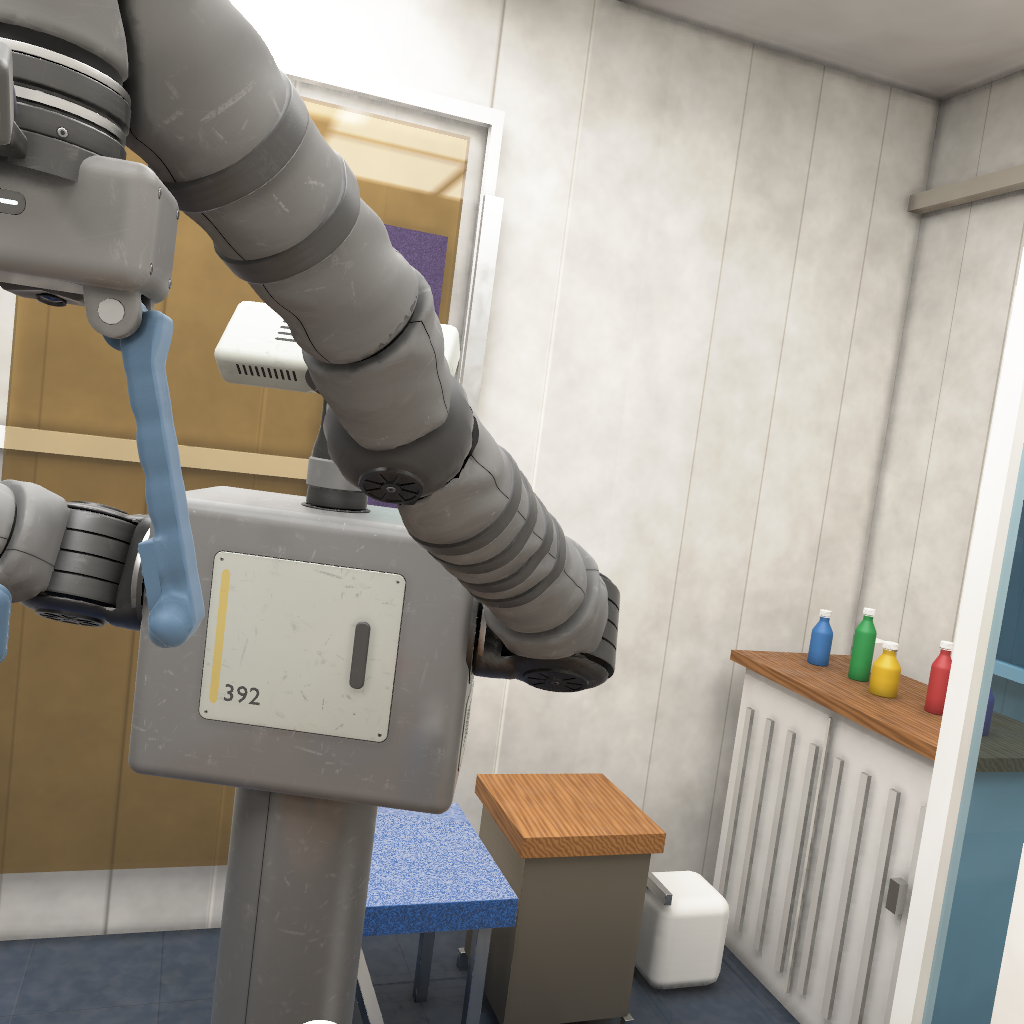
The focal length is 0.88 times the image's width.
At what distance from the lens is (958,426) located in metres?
2.666

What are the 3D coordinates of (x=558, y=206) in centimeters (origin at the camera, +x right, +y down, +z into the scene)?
(12.7, -83.5, 249.0)

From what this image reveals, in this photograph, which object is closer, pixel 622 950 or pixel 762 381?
pixel 622 950

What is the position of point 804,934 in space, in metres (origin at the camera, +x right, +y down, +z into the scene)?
(0.755, 1.091, 2.351)

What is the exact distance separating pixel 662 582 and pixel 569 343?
76.7 cm

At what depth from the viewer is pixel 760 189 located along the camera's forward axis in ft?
8.809

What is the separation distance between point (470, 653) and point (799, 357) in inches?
88.25

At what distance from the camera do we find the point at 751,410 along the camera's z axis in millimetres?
2767

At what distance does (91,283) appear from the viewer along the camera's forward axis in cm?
32.2

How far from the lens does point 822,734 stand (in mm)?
2357

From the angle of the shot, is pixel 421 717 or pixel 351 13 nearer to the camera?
pixel 421 717

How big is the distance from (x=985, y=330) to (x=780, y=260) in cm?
61.1

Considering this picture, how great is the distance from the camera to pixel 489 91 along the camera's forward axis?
94.09 inches

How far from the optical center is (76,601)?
86.0 cm

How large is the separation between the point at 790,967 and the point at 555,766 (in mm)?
805

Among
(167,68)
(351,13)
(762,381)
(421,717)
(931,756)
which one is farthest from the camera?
(762,381)

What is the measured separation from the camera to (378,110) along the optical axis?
90.72 inches

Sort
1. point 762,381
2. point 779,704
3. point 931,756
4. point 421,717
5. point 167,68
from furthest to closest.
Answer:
point 762,381 > point 779,704 > point 931,756 > point 421,717 > point 167,68

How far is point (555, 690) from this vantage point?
0.906m

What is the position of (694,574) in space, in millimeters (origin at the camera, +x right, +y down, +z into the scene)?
(556, 190, 2772)

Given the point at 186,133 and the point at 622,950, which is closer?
the point at 186,133

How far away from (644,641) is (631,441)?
60.5 cm

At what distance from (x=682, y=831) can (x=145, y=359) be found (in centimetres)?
283.4
